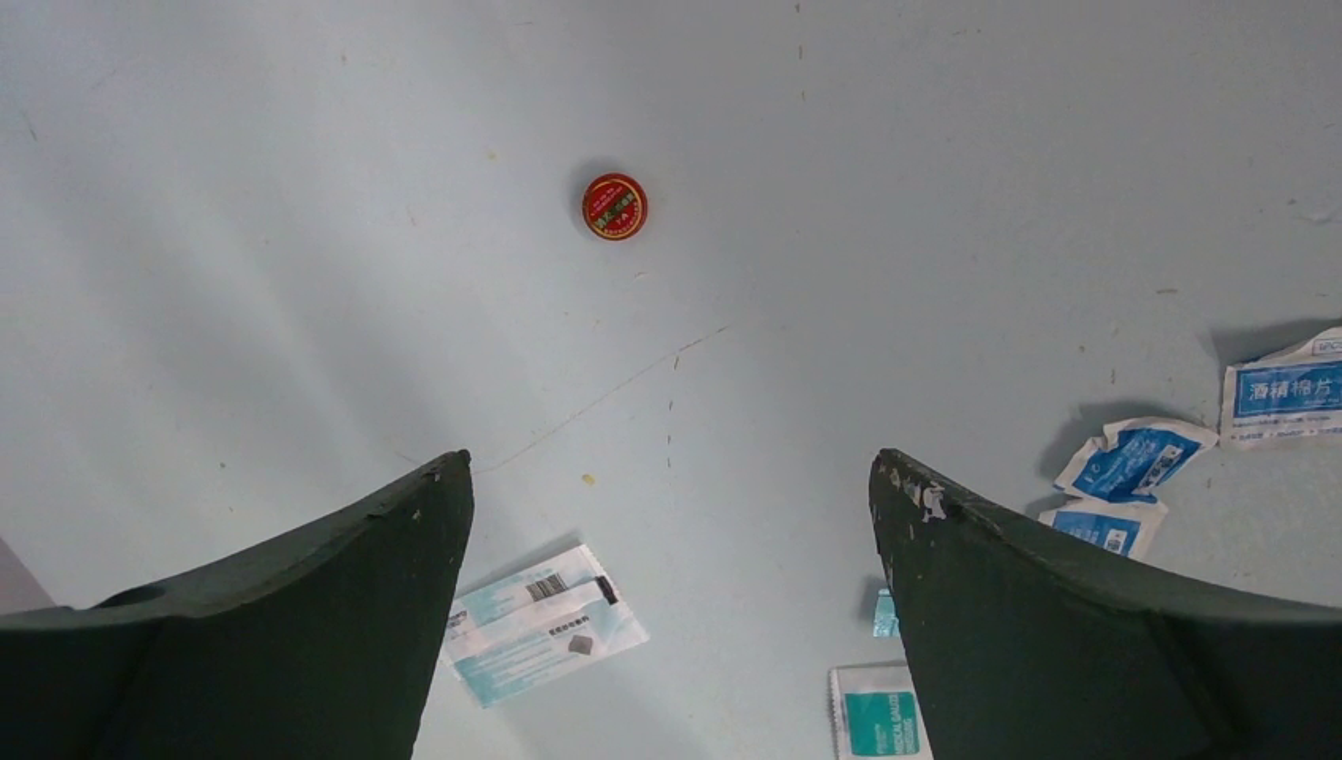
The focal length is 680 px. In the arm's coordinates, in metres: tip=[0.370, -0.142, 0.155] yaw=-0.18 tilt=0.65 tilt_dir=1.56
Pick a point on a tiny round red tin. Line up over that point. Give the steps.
Tiny round red tin: at (613, 198)
Going straight down, the gripper lands at: (716, 348)
Error right in the picture ≈ -0.041 m
Error up in the picture ≈ 0.061 m
Picture right, in the arm's axes = (cos(yaw), sin(yaw)) = (cos(-0.18), sin(-0.18)) = (0.984, -0.179)
Picture up, in the arm's axes = (-sin(yaw), cos(yaw)) = (0.179, 0.984)
Move = error right × picture right + error up × picture up = -0.041 × (0.984, -0.179) + 0.061 × (0.179, 0.984) = (-0.029, 0.067) m
New position = tip + move = (0.370, -0.142) + (-0.029, 0.067) = (0.341, -0.075) m
Distance to move = √((-0.029)² + 0.067²) = 0.073 m
Lined up already (within 0.02 m)? 0.073 ≥ 0.02, so no
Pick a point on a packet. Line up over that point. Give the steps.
Packet: at (1284, 388)
Going straight down, the gripper lands at: (716, 348)
Error right in the picture ≈ 0.223 m
Error up in the picture ≈ -0.012 m
Picture right, in the arm's axes = (cos(yaw), sin(yaw)) = (cos(-0.18), sin(-0.18)) = (0.984, -0.179)
Picture up, in the arm's axes = (-sin(yaw), cos(yaw)) = (0.179, 0.984)
Move = error right × picture right + error up × picture up = 0.223 × (0.984, -0.179) + (-0.012) × (0.179, 0.984) = (0.217, -0.052) m
New position = tip + move = (0.370, -0.142) + (0.217, -0.052) = (0.587, -0.194) m
Distance to move = √(0.217² + (-0.052)²) = 0.223 m
Lined up already (within 0.02 m)? 0.223 ≥ 0.02, so no
